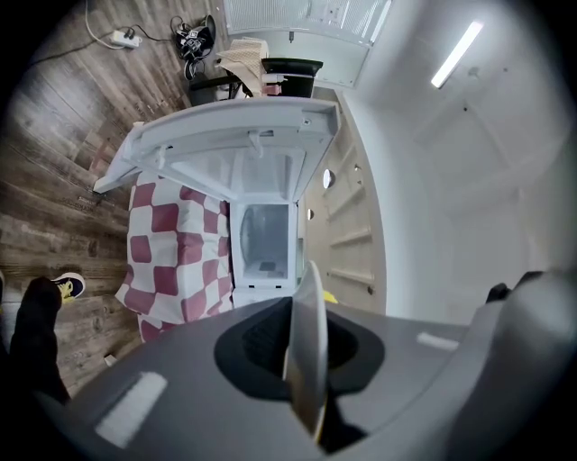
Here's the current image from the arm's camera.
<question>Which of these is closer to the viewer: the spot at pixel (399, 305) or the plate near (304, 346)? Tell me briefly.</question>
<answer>The plate near (304, 346) is closer to the camera.</answer>
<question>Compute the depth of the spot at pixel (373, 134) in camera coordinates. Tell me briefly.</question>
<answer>Roughly 69.9 inches.</answer>
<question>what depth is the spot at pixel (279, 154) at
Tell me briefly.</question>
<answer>The camera is 5.8 inches from the spot at pixel (279, 154).</answer>
